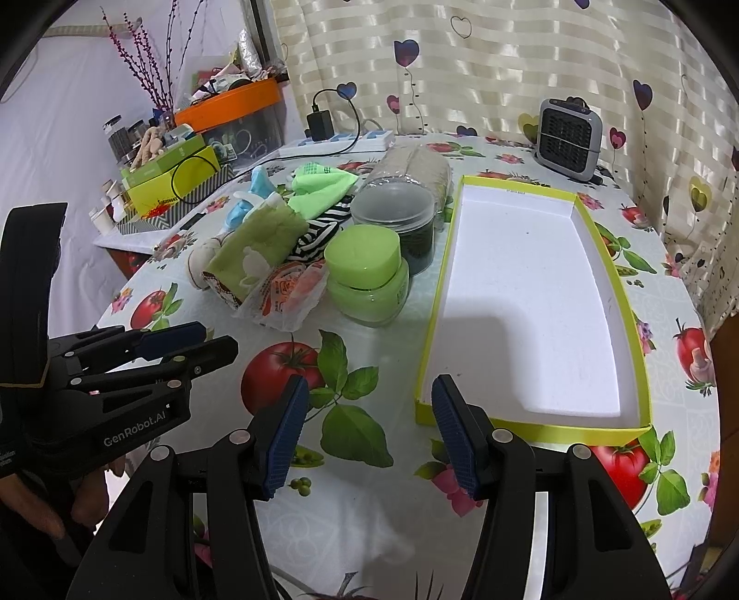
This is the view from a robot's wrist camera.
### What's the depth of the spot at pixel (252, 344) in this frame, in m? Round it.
0.22 m

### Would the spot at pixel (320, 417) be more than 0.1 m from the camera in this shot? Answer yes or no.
yes

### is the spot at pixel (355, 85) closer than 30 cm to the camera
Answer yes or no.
no

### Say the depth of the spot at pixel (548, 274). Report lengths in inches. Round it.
9 in

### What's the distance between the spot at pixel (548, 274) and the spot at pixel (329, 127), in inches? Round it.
21 in

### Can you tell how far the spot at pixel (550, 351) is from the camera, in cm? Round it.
17 cm

